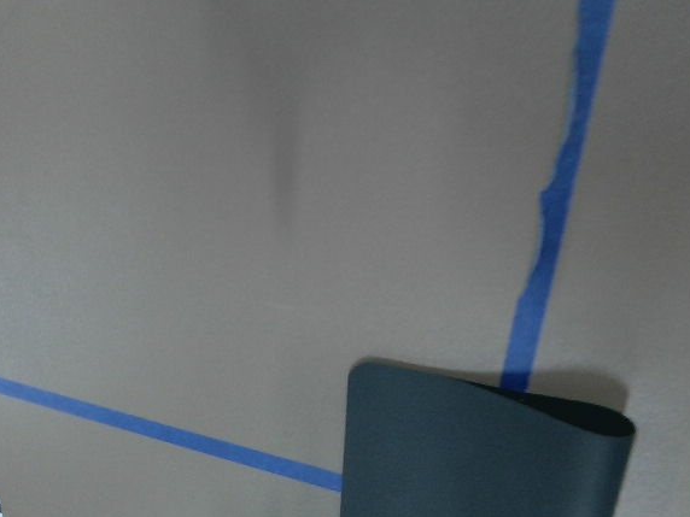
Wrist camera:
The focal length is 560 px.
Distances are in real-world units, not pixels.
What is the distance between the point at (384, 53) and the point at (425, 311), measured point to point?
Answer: 9.2 cm
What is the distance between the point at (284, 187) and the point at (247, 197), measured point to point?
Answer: 1.6 cm
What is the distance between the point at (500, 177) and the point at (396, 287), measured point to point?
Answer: 5.4 cm
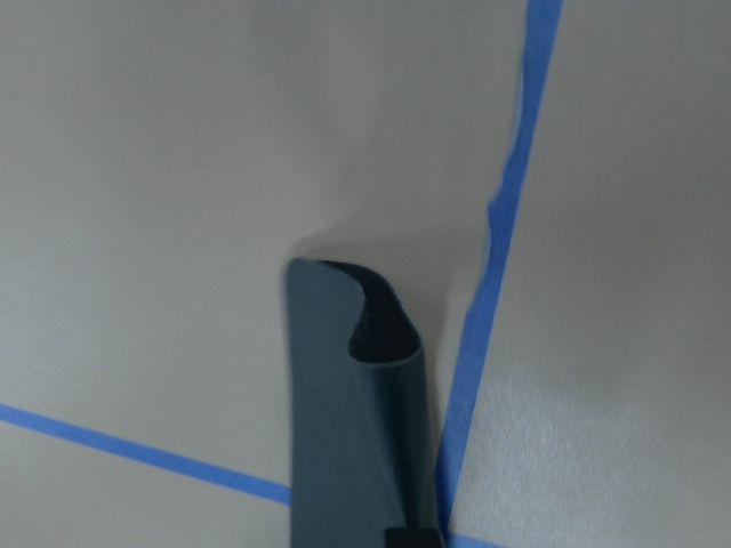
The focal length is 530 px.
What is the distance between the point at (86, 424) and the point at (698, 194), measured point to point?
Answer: 30.5 cm
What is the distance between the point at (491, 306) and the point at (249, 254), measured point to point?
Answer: 10.6 cm
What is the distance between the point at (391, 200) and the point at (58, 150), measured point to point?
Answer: 16.0 cm
